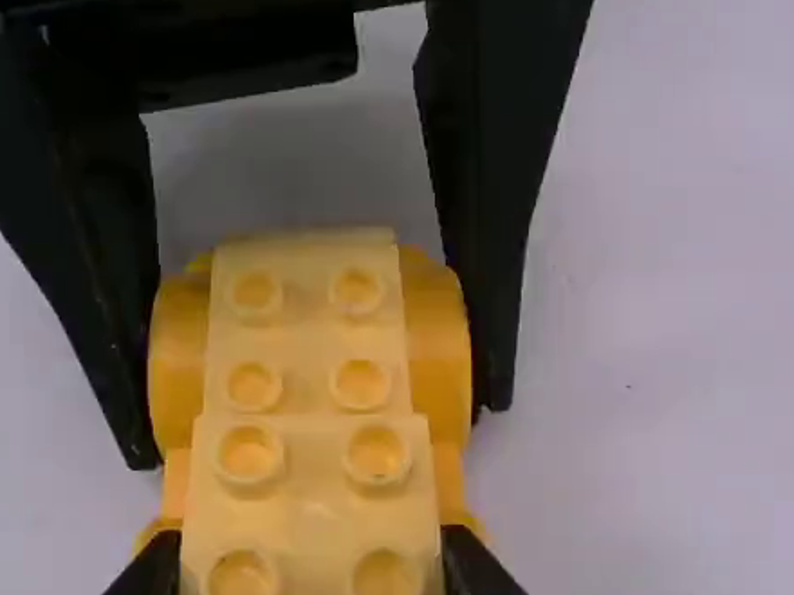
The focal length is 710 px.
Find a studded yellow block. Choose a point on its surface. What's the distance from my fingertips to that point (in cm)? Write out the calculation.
Where the fingertips would meet: pixel (319, 568), depth ≈ 9.5 cm
Studded yellow block: pixel (309, 359), depth ≈ 10.6 cm
Forward = object depth - fingertip depth = 10.6 - 9.5 = 1.1 cm
Right of the fingertips ≈ -0.1 cm
Down from the fingertips ≈ -2.7 cm
Straight-line distance = sqrt(forward^2 + right^2 + down^2) = sqrt(1.1^2 + (-0.1)^2 + (-2.7)^2) = 2.9 cm
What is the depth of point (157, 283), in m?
0.14
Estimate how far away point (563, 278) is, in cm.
16.0
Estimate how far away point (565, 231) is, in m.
0.17
